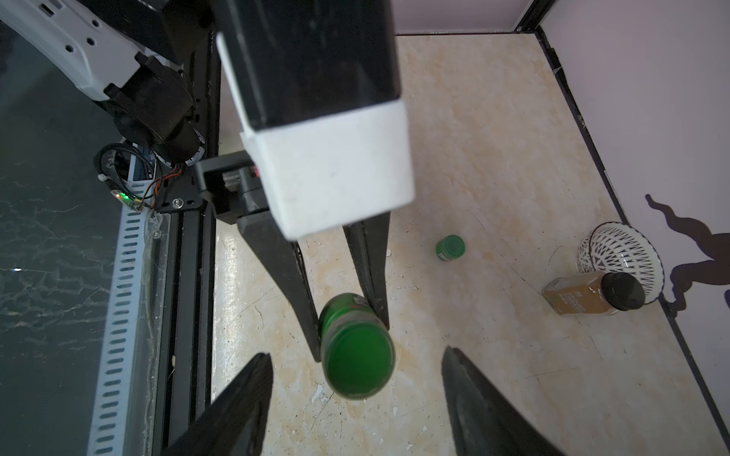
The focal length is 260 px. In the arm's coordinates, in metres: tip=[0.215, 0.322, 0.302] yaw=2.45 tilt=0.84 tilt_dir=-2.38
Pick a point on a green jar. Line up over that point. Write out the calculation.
Green jar: pixel (358, 349)
Where the gripper would land: (351, 358)
Gap right in the image ≈ 0.002 m
Gap up in the image ≈ 0.003 m
Image right, in the arm's axes = (cos(yaw), sin(yaw)) = (cos(2.45), sin(2.45)) = (-0.770, 0.638)
Image up, in the arm's axes = (-sin(yaw), cos(yaw)) = (-0.638, -0.770)
Move = gap right * image right + gap up * image up = 0.002 * (-0.770, 0.638) + 0.003 * (-0.638, -0.770) = (-0.003, -0.001) m
Goal = tip + move = (0.215, 0.322) + (-0.003, -0.001) = (0.212, 0.321) m
Distance to move = sqrt((-0.003)^2 + (-0.001)^2) = 0.003 m
Lined up before the move (within 0.02 m)? 0.003 < 0.02, so yes
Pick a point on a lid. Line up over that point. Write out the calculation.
Lid: pixel (622, 288)
Where the gripper would land: (351, 358)
Gap right in the image ≈ 0.349 m
Gap up in the image ≈ 0.054 m
Image right, in the arm's axes = (cos(yaw), sin(yaw)) = (cos(2.45), sin(2.45)) = (-0.770, 0.638)
Image up, in the arm's axes = (-sin(yaw), cos(yaw)) = (-0.638, -0.770)
Move = gap right * image right + gap up * image up = 0.349 * (-0.770, 0.638) + 0.054 * (-0.638, -0.770) = (-0.303, 0.181) m
Goal = tip + move = (0.215, 0.322) + (-0.303, 0.181) = (-0.088, 0.503) m
Distance to move = sqrt((-0.303)^2 + 0.181^2) = 0.353 m
Lined up before the move (within 0.02 m)? 0.353 >= 0.02, so no
